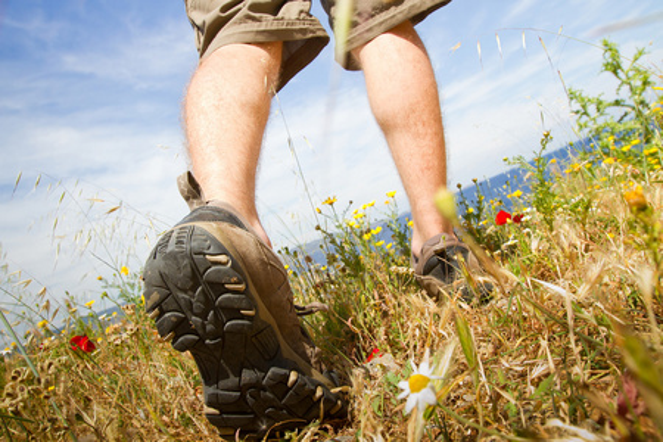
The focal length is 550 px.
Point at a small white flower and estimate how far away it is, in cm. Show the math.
Position in the image: (419, 386)
Endpoints: (408, 413), (428, 349)
Size in the image = √((428 - 408)² + (413 - 349)²) = 67 px
Real size ≈ 4.5 cm
Distance from the camera = focal length × real size / size in the image = 550 × 4.5 / 67 = 36.9 cm
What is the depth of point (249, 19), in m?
0.74
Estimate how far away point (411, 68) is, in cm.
73.3
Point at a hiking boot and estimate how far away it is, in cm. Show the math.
Position in the image: (237, 326)
Endpoints: (179, 223), (296, 426)
Size in the image = √((296 - 179)² + (426 - 223)²) = 234 px
Real size ≈ 22.2 cm
Distance from the camera = focal length × real size / size in the image = 550 × 22.2 / 234 = 52.2 cm
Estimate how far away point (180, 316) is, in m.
0.51
